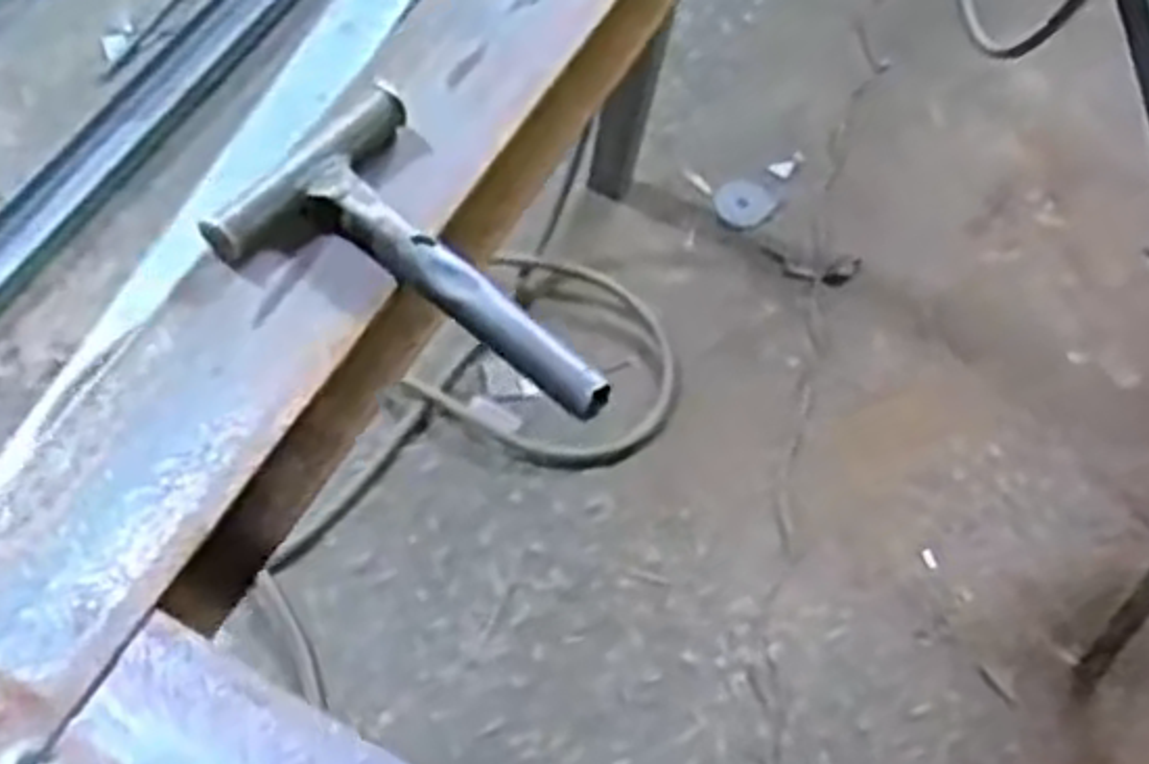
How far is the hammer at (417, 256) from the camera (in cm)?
69.6
